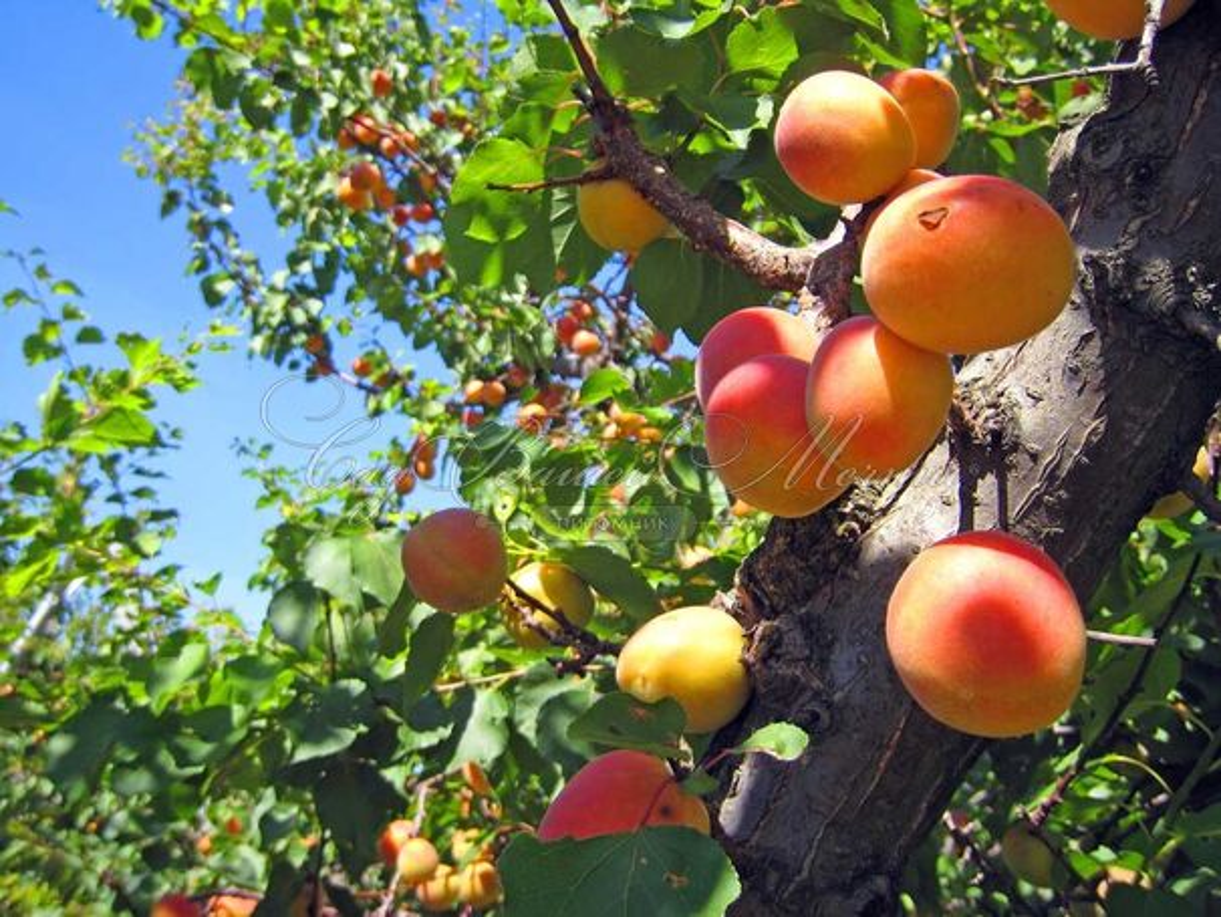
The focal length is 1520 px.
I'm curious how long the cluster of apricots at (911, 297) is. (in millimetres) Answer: 110
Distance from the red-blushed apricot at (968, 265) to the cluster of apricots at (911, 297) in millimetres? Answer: 15
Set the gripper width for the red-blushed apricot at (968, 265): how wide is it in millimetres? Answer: 50
